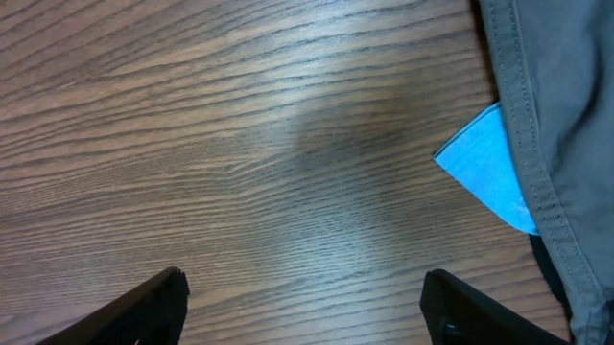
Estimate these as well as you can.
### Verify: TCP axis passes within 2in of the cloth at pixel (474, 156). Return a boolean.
False

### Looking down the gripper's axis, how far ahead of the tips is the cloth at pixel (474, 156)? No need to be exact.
Approx. 9cm.

